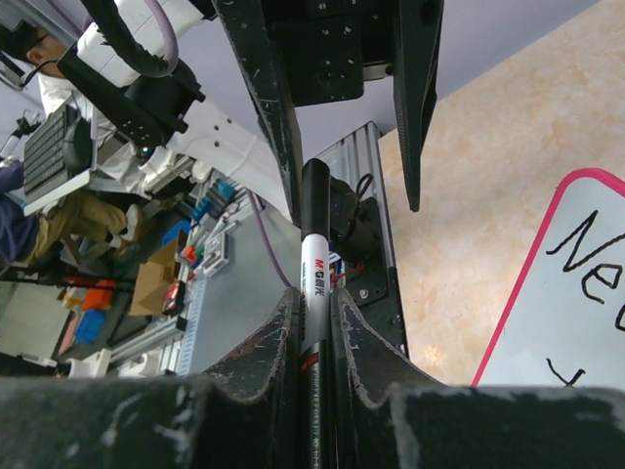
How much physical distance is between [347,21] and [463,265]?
41.4 cm

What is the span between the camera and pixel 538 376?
314mm

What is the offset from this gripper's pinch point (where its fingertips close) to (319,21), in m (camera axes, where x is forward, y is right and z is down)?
(0.047, 0.001, -0.120)

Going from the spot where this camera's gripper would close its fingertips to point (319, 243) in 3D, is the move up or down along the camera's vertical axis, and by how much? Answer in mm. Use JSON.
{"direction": "up", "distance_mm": 18}

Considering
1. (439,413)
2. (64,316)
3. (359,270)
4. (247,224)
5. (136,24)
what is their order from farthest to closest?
(64,316) → (247,224) → (359,270) → (136,24) → (439,413)

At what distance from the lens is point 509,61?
678 mm

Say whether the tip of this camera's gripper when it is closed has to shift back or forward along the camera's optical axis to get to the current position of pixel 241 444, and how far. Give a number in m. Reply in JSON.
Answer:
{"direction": "back", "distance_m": 0.109}

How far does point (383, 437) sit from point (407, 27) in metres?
0.172

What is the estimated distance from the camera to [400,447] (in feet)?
0.098

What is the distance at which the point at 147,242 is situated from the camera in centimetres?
335.2

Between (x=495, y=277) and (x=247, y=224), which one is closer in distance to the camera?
(x=495, y=277)

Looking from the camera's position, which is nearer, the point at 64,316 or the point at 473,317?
the point at 473,317

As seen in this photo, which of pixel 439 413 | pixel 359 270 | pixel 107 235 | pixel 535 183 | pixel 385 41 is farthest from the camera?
pixel 107 235

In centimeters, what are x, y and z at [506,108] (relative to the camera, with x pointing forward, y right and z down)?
(62.8, 29.5, -19.1)

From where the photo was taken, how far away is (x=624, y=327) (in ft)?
0.781

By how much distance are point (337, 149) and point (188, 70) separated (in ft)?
1.412

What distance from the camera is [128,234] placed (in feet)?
10.980

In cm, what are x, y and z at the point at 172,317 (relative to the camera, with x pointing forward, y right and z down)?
(97.3, -31.8, 18.8)

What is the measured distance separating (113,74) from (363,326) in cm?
42.8

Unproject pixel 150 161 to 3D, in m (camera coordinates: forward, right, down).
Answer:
(1.547, -0.581, -0.262)

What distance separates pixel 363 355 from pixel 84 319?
12.605ft

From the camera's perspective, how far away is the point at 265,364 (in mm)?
78

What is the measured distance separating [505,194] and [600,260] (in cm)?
31.9

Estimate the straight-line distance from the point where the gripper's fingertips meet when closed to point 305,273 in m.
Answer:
0.010

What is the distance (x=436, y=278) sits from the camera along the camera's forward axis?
0.559m

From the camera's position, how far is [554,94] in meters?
0.579

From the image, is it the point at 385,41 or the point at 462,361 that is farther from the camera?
the point at 462,361
